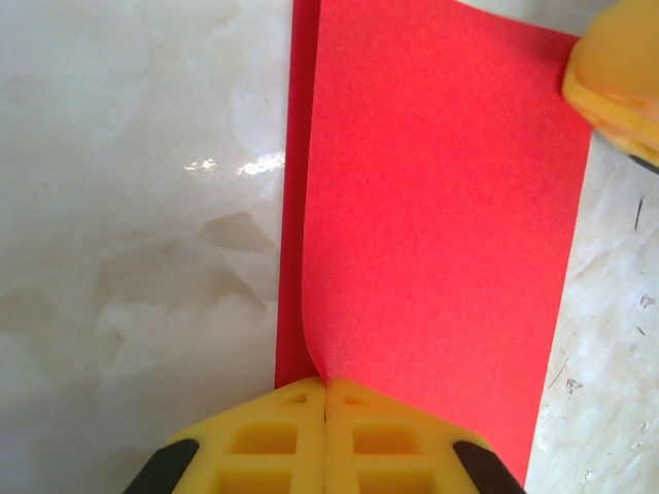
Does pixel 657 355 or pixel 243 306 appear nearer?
pixel 243 306

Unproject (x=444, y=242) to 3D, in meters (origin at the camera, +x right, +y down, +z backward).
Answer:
(0.030, -0.002, -0.101)

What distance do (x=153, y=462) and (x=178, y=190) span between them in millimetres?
43

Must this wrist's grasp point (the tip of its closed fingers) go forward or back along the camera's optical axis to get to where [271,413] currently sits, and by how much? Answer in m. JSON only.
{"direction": "back", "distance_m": 0.021}

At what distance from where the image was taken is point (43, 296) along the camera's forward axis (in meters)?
0.063

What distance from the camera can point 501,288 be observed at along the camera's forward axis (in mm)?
116

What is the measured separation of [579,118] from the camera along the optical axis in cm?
11.7

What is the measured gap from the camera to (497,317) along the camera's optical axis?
4.62 inches

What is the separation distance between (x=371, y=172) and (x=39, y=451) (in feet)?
0.261

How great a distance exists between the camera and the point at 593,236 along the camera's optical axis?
13.8 centimetres

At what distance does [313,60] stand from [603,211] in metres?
0.118

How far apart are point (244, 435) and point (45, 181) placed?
0.052 meters

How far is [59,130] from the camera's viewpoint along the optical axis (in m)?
0.060

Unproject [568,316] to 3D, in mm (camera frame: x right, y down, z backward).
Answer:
(86, 23, -140)

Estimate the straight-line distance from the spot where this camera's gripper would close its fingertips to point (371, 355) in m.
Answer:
0.014

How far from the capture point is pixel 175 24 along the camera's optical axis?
65 millimetres

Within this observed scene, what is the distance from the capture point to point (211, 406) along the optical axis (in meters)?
0.081

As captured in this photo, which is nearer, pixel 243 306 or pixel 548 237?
pixel 243 306

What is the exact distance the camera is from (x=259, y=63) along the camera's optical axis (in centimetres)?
7.2

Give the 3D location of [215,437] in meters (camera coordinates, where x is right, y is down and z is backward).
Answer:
(-0.017, 0.030, -0.064)

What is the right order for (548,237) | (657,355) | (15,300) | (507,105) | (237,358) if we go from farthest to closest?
(657,355)
(548,237)
(507,105)
(237,358)
(15,300)

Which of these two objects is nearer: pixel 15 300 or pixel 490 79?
pixel 15 300

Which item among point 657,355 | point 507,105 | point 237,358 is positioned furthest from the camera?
point 657,355

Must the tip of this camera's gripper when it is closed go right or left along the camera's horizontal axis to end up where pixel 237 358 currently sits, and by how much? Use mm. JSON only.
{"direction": "left", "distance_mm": 18}

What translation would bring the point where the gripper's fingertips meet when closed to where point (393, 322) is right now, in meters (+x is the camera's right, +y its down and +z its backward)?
(0.016, -0.017, -0.005)
